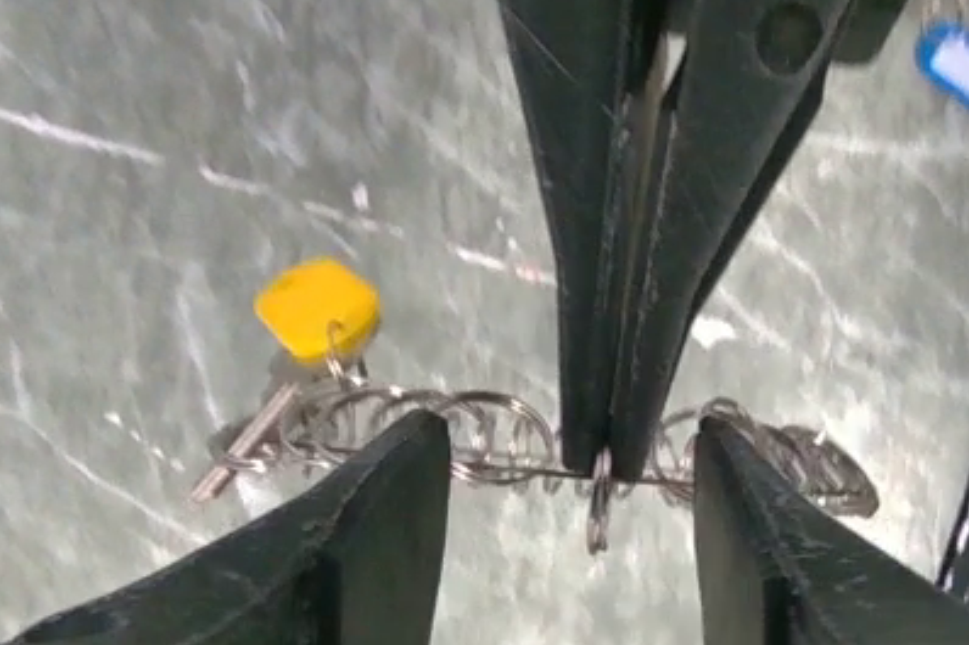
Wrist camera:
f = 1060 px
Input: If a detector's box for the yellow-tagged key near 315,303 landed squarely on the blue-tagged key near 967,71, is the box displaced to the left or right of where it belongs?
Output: right
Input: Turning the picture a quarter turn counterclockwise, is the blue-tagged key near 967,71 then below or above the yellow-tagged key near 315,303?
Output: above
